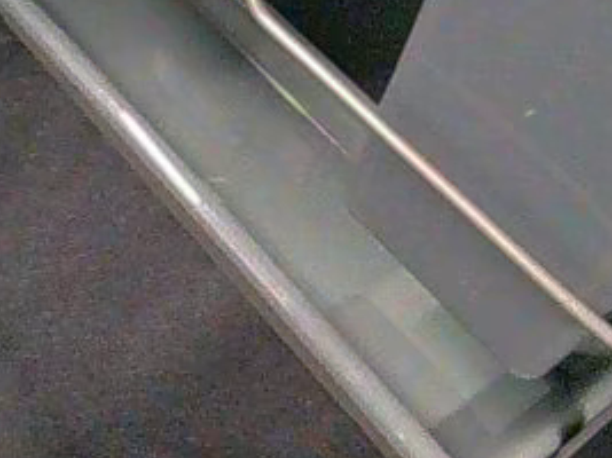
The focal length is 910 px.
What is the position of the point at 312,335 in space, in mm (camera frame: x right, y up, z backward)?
(1, -26, -223)

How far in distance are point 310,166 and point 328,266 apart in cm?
3.4

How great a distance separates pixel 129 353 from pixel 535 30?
0.121 meters

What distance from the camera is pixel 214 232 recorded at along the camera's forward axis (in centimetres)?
23.3

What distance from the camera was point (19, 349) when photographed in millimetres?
215

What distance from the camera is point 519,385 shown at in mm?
228

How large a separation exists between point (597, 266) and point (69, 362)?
12.1cm

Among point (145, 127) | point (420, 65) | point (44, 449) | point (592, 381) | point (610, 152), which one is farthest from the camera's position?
point (145, 127)

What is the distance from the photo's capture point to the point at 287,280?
229mm

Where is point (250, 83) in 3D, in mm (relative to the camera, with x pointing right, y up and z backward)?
(-17, 43, -274)

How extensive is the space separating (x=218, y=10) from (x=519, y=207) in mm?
148

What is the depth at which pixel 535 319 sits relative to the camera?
0.183m

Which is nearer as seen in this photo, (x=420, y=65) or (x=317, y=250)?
(x=420, y=65)

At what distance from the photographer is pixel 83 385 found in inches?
8.41

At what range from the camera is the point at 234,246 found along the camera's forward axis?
9.11 inches

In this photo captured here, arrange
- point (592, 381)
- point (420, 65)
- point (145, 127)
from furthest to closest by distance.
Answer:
1. point (145, 127)
2. point (592, 381)
3. point (420, 65)

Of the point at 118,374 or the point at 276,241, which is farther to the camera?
the point at 276,241

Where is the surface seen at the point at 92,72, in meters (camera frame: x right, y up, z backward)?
(-0.060, 0.044, -0.252)

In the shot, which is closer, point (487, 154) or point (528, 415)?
point (487, 154)

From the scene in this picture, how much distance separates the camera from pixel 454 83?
17.0 centimetres

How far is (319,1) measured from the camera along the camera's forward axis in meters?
0.316

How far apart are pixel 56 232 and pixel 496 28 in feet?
0.421
